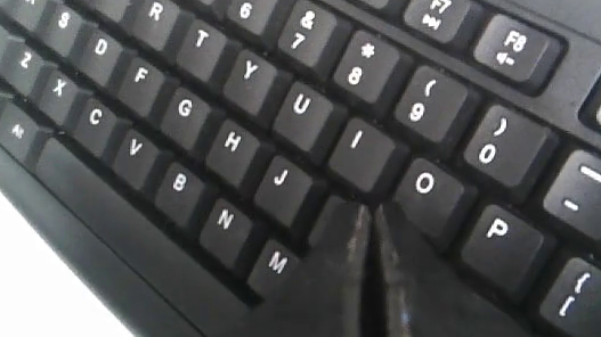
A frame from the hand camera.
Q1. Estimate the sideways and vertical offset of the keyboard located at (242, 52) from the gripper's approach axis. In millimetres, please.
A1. 34 to the left and 36 up

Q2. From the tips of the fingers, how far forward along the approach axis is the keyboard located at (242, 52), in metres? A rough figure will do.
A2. 0.05

